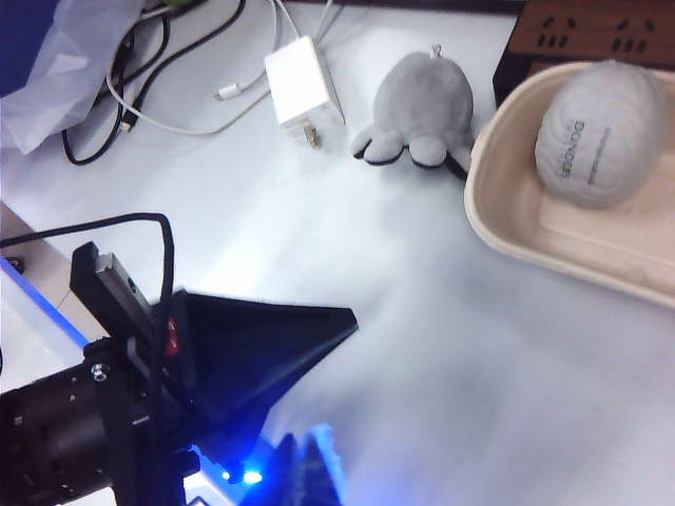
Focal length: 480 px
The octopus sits 27 cm from the camera.
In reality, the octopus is 6 cm wide.
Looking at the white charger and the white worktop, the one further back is the white charger.
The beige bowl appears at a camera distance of 28 cm.
